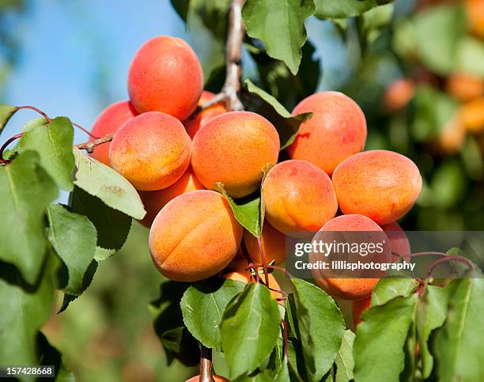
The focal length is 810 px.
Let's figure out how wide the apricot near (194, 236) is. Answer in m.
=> 0.045 m
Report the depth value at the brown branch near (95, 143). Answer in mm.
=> 468 mm
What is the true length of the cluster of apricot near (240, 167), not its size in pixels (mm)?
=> 178 mm
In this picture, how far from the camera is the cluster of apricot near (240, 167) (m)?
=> 0.446 m
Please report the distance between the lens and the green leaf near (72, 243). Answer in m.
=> 0.396 m
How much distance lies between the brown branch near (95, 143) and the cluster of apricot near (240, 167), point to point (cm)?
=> 8.7 cm
